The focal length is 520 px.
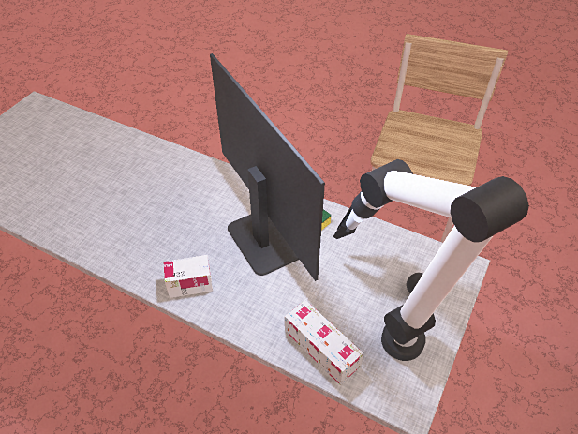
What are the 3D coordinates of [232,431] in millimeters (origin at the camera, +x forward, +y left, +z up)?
(1997, 217, -831)

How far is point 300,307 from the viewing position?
130.9cm

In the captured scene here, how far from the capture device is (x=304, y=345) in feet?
4.236

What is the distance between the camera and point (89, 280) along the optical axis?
2.463 m

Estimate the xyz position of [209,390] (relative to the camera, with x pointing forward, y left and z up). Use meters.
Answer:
(2.106, 0.325, -0.708)

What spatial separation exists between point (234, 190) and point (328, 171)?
4.425 feet

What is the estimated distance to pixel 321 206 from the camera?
1088 millimetres

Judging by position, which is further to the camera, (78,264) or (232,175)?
(232,175)

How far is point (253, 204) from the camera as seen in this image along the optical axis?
1.418m

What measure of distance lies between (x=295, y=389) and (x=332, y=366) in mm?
956

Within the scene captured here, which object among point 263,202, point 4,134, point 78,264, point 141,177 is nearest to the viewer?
point 263,202

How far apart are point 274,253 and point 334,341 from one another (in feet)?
1.158

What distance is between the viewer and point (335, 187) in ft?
9.442

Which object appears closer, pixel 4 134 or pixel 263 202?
pixel 263 202

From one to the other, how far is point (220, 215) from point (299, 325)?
495 mm

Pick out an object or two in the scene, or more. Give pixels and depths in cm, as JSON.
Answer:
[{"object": "box", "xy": [187, 276], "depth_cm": 136.8}, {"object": "monitor", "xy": [270, 184], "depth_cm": 131.1}]

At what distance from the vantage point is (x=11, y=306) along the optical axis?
2.368 meters

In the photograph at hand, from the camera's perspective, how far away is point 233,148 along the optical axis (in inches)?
58.13
